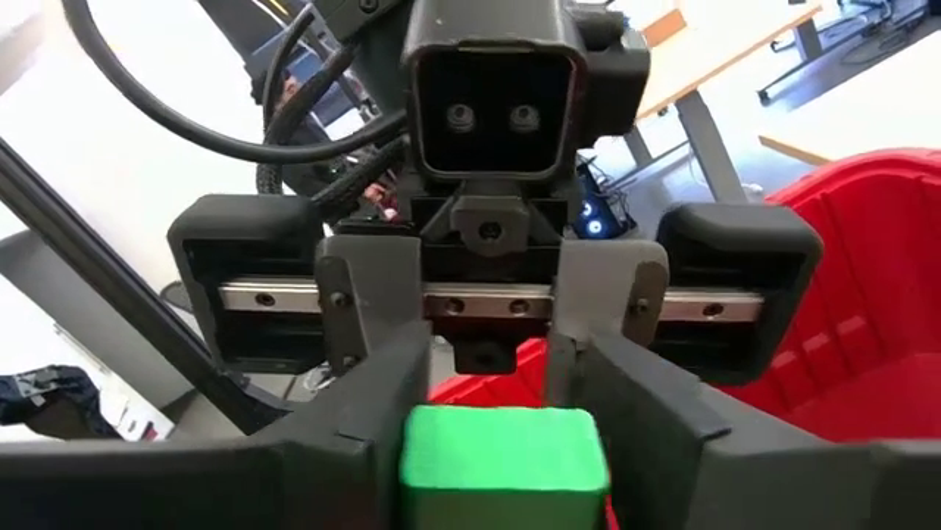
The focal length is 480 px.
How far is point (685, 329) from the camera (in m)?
0.17
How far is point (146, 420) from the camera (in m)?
3.88
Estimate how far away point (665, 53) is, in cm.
216.7
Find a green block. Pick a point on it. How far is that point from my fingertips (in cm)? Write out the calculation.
Where the fingertips would meet: pixel (514, 342), depth ≈ 10.9 cm
Green block: pixel (502, 468), depth ≈ 7.1 cm
Forward = object depth - fingertip depth = 7.1 - 10.9 = -3.8 cm
Right of the fingertips ≈ -0.5 cm
Down from the fingertips ≈ 1.2 cm
Total distance = sqrt(forward^2 + right^2 + down^2) = sqrt((-3.8)^2 + (-0.5)^2 + 1.2^2) = 4.0 cm
